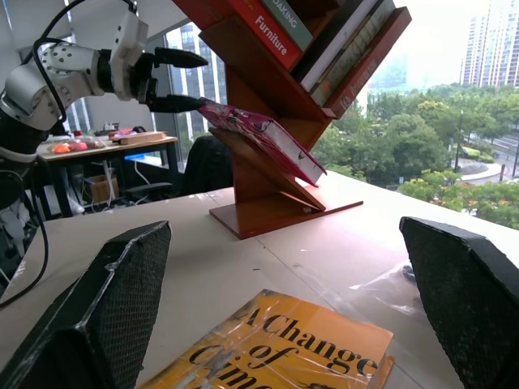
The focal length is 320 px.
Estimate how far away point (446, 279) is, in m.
0.08
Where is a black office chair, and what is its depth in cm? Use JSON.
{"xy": [202, 166], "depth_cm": 103.6}
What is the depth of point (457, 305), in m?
0.07
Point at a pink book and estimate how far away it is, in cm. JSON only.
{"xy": [262, 136], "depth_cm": 47.6}
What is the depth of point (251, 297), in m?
0.40
